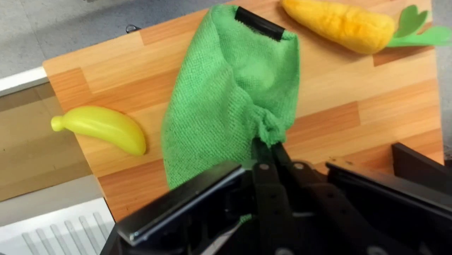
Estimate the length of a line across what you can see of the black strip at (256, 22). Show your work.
Actual span ≈ 4.8 cm
Endpoints: (235, 12), (282, 36)
Span in pixels = √((282 − 235)² + (36 − 12)²) = 53 px
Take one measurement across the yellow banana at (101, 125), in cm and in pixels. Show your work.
Actual span ≈ 3.2 cm
Endpoints: (97, 138), (107, 108)
Span in pixels = √((107 − 97)² + (138 − 108)²) = 32 px
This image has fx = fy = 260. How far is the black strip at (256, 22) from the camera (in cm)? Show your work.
Distance = focal length × actual span ÷ span in pixels = 260 × 4.8 ÷ 53 = 23.5 cm
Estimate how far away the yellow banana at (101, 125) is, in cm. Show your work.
Distance = focal length × actual span ÷ span in pixels = 260 × 3.2 ÷ 32 = 26.0 cm
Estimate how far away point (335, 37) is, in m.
0.24
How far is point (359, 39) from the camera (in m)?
0.24
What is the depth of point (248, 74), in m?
0.23
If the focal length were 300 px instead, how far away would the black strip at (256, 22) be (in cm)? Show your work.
Distance = focal length × actual span ÷ span in pixels = 300 × 4.8 ÷ 53 = 27.2 cm
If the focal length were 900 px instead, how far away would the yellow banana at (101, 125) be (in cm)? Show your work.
Distance = focal length × actual span ÷ span in pixels = 900 × 3.2 ÷ 32 = 90.0 cm
